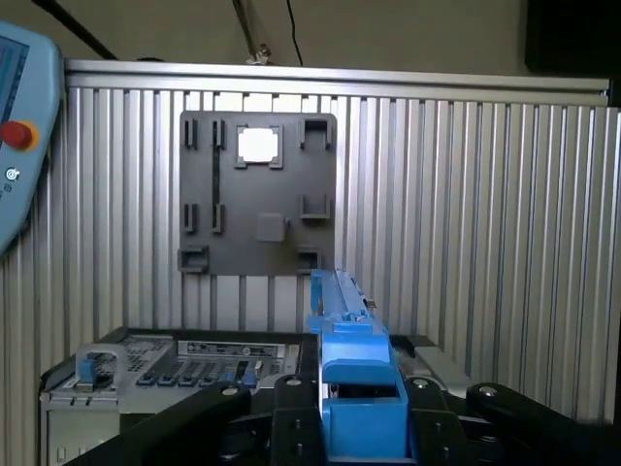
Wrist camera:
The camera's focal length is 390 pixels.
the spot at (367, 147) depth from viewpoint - 52.5 centimeters.
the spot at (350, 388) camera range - 11.1 centimeters.
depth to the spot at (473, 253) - 53.1 centimeters.
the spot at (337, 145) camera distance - 51.7 centimeters.
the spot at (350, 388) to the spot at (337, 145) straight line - 44.0 centimeters.
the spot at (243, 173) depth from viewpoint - 50.7 centimeters.
